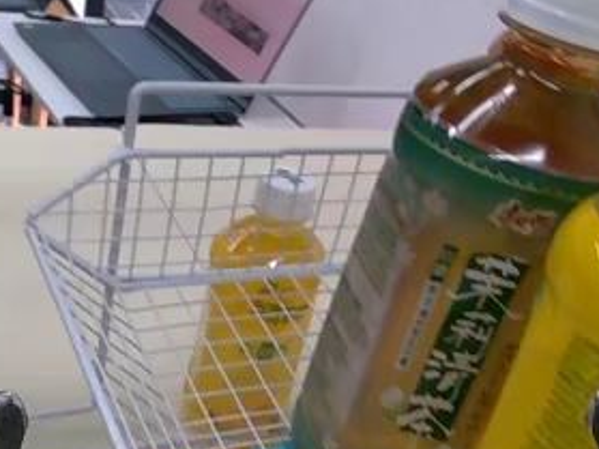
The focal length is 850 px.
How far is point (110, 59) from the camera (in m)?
1.262
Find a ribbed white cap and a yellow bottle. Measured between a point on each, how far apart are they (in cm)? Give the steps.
Ribbed white cap: pixel (284, 196), depth: about 39.1 cm
Yellow bottle: pixel (241, 374), depth: about 42.2 cm
Gap across the image: about 8.6 cm
Depth gap = 42.2 - 39.1 = 3.1 cm
Total distance = sqrt(gap across the image^2 + depth gap^2) = sqrt(8.6^2 + 3.1^2) = 9.1 cm
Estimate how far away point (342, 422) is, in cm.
22.6
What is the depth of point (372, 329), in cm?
21.1
